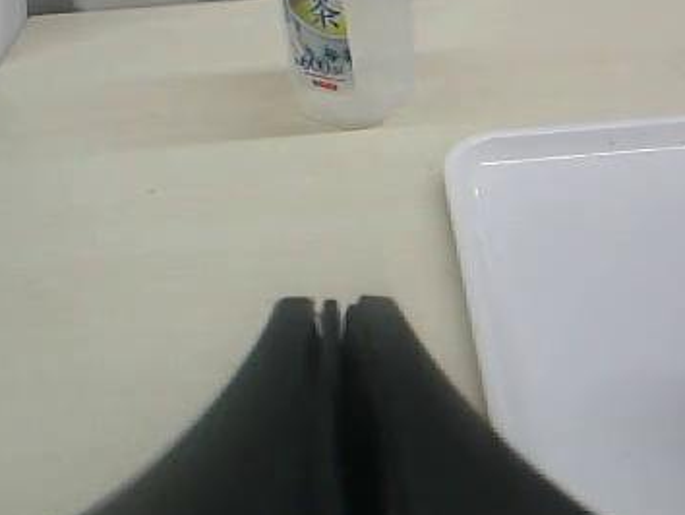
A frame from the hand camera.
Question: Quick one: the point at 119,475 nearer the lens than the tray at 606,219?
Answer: yes

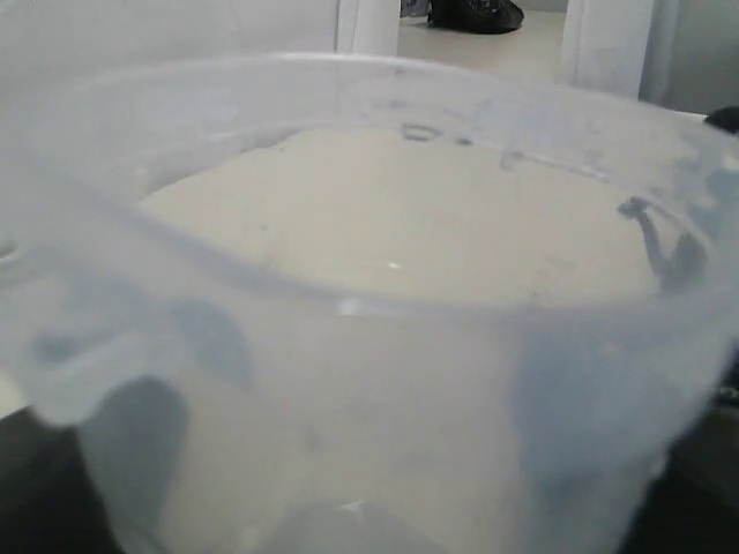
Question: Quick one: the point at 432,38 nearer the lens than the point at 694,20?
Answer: yes

